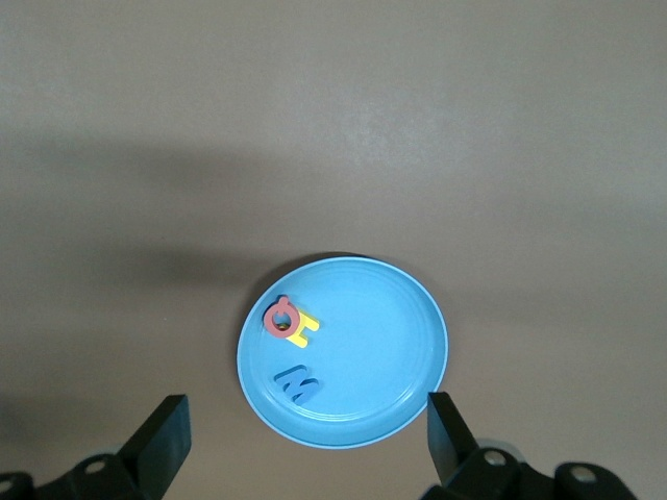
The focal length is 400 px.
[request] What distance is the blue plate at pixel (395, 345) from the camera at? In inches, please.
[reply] 15.7
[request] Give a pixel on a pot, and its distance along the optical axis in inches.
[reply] Not in the image.
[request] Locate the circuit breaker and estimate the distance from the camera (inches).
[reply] Not found.
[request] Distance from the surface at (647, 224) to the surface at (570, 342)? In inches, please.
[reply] 5.6
